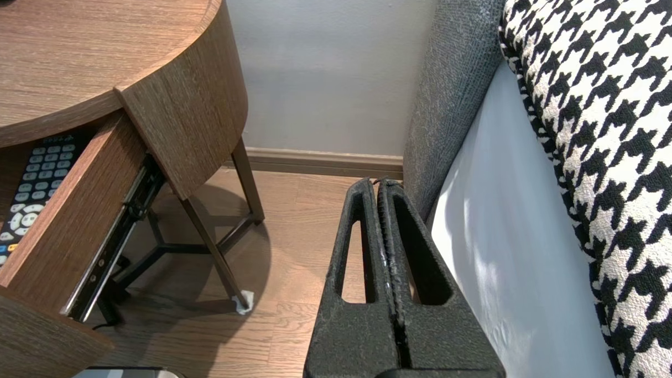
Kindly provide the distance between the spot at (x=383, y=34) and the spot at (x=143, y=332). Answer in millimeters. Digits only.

827

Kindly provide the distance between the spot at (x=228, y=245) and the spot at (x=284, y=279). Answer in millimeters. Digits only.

178

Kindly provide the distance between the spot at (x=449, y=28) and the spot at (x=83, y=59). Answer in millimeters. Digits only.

345

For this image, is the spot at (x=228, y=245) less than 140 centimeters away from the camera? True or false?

True

